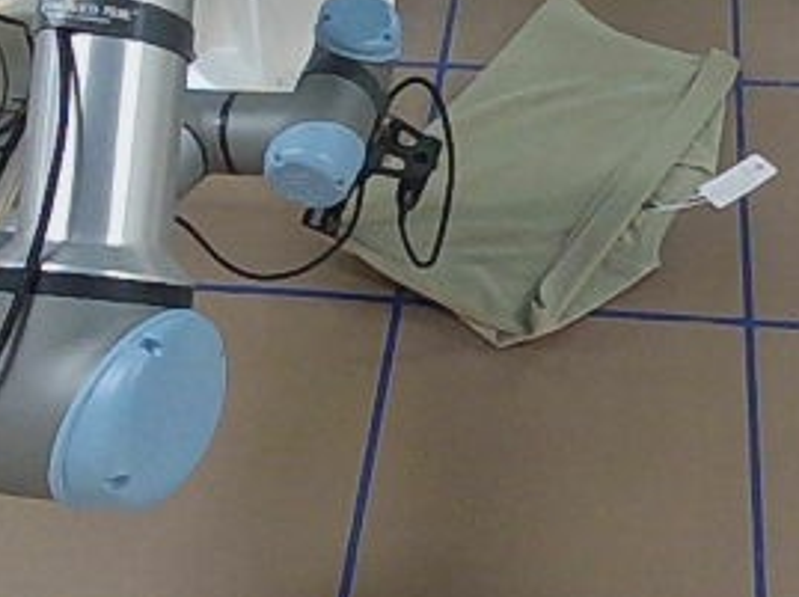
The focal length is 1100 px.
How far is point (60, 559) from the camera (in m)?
1.066
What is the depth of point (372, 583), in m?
1.056
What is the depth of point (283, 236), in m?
1.302
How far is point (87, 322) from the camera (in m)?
0.589
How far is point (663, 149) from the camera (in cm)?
137.5
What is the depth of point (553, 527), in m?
1.088
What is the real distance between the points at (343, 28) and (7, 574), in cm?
61.4
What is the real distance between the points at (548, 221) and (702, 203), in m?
0.193
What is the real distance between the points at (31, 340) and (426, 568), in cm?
55.0
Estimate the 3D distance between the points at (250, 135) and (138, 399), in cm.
41.2
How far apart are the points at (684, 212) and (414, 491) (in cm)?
47.9
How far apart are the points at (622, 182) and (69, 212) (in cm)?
82.9
